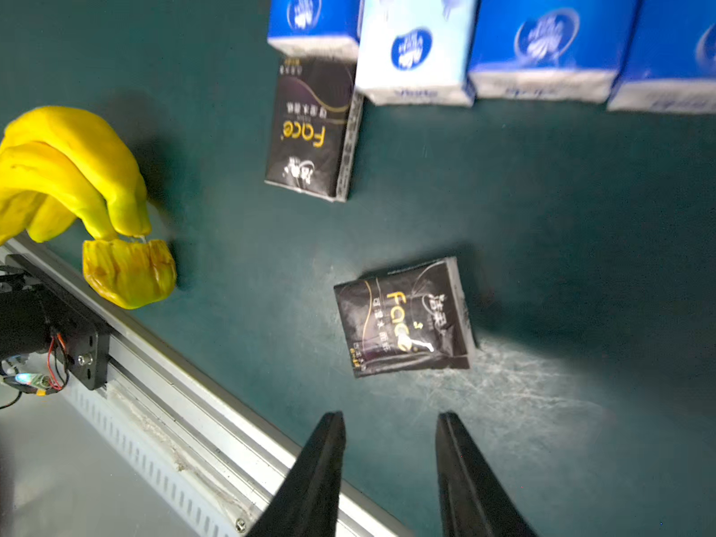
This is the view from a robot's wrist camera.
[request] Please identify which of the surface at (600, 247) and the surface at (413, 254) is nearest the camera.
[reply] surface at (600, 247)
[request] what is distance of the black Face packet seen at (403, 316) to the camera
(in cm)
[reply] 14.5
[request] 5.5 cm — is the surface at (456, 34) closer than that to the camera? Answer yes or no.
[reply] No
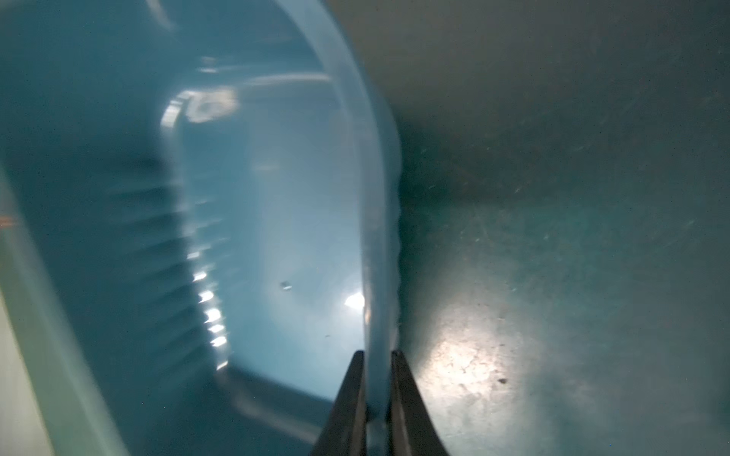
[request] Please identify which of the surface at (586, 138) and the surface at (200, 281) is nearest the camera.
[reply] surface at (586, 138)
[request] what is distance of the surface at (435, 80) to the camera
(in cm)
[reply] 13.1
[request] 40 cm — is the surface at (183, 251) closer than that to the camera? Answer yes or no.
[reply] Yes
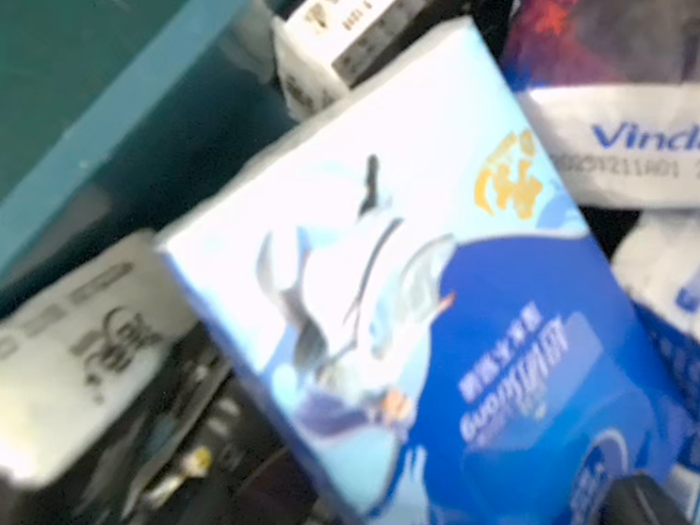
[request] what is distance of the surface at (46, 369) to the camera
(in cm)
[reply] 8.5
[request] 5.2 cm — is the blue-and-white packet seen at (437, 353) closer than that to the camera? Answer yes or no.
[reply] No
